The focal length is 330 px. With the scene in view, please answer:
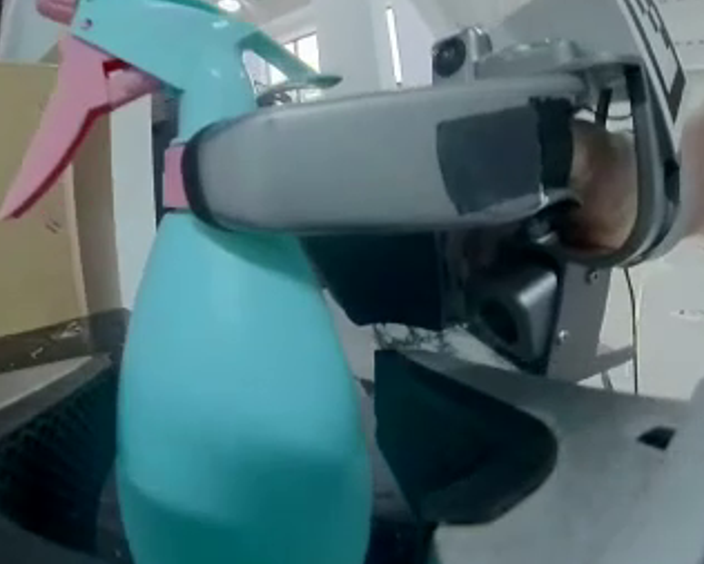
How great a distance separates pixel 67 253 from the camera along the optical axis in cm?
27.3

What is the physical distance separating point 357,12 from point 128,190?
106.1cm

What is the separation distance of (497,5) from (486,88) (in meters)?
4.17

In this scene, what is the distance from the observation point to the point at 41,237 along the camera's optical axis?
24.0cm

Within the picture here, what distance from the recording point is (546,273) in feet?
0.38

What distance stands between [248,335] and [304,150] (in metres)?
0.04

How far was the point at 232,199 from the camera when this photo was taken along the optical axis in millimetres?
60

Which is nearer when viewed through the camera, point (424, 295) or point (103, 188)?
point (424, 295)

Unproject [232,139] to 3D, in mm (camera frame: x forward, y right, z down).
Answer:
(55, -21, -26)

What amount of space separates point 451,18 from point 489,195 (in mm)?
4252

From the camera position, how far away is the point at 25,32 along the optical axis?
2.178 feet

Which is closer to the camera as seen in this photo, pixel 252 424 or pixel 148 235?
pixel 252 424

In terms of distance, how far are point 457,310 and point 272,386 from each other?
112 millimetres

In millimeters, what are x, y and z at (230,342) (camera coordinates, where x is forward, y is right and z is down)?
(67, -24, 13)

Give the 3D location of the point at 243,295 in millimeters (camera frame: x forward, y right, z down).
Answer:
(68, -22, 3)

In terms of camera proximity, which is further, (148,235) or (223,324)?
(148,235)

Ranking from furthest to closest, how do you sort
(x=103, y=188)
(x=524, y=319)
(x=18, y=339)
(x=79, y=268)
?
(x=103, y=188) → (x=79, y=268) → (x=18, y=339) → (x=524, y=319)

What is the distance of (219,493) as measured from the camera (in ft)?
0.22

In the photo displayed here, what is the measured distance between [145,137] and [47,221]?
387 mm

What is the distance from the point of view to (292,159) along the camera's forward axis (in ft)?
0.19

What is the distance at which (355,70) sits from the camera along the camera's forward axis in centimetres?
108.1

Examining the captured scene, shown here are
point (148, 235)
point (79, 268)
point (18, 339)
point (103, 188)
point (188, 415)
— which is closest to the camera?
point (188, 415)

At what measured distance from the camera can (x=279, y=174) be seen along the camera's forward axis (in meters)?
0.06
